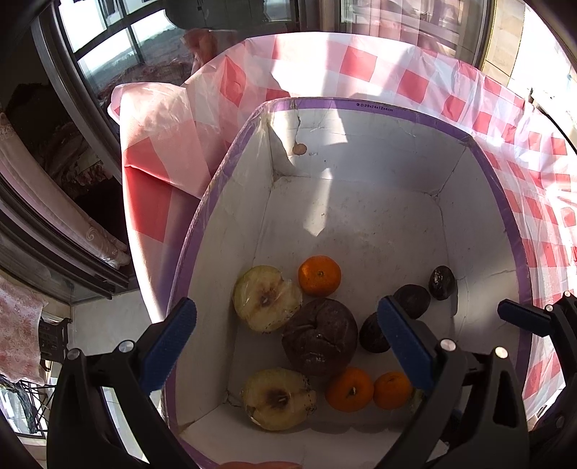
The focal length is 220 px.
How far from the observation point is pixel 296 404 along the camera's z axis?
15.0 centimetres

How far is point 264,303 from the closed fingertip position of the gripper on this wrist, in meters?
0.074

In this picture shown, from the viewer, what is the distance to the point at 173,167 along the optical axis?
4.97 inches

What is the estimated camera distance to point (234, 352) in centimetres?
20.3

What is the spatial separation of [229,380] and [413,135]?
334 millimetres

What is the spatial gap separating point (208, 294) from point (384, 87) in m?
0.416

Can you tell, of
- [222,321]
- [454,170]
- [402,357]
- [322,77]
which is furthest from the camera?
[322,77]

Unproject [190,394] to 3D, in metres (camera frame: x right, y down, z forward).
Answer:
(-0.070, 0.115, 0.121)

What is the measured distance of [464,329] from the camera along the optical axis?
0.550ft

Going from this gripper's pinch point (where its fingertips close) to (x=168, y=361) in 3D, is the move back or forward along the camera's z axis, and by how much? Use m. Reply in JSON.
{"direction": "back", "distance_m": 0.061}

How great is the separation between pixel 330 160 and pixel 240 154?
0.133 metres

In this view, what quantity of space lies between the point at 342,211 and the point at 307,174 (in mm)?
71

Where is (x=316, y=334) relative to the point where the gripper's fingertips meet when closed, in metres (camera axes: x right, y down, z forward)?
(0.023, 0.039, 0.026)

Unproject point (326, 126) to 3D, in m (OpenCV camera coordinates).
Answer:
(0.045, -0.126, 0.227)

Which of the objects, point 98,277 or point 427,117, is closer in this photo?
point 427,117

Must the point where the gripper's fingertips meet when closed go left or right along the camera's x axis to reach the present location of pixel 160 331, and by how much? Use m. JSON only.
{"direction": "left", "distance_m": 0.050}

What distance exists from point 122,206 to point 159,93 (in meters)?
1.453

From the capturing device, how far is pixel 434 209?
0.260m

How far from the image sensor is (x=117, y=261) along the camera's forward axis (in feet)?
3.117

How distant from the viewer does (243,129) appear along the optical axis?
0.178m

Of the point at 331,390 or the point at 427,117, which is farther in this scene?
the point at 427,117

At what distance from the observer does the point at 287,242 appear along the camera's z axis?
257 mm

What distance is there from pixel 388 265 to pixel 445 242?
94 millimetres

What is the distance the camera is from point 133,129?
0.099 meters

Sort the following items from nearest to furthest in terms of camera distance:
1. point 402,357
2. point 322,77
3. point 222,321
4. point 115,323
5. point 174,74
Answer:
point 402,357
point 222,321
point 322,77
point 115,323
point 174,74

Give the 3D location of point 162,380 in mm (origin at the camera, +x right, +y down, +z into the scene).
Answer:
(-47, 54, 61)

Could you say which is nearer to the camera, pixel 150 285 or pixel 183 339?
pixel 183 339
